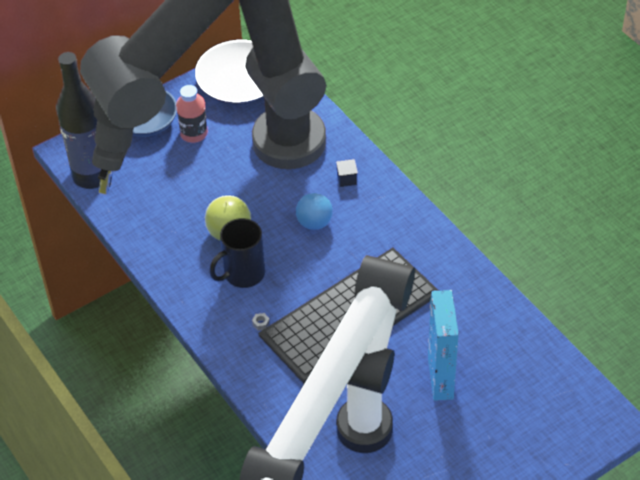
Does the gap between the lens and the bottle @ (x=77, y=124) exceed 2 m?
yes
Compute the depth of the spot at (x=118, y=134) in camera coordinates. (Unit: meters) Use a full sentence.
The picture puts the spot at (x=118, y=134) at a depth of 2.59 m.
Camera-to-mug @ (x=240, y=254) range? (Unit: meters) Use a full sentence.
The distance from the camera to the mug @ (x=240, y=254) is 2.59 m.
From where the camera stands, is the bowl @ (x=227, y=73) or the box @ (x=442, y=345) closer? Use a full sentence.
Between the bowl @ (x=227, y=73) and the box @ (x=442, y=345), the lens is nearest to the box.
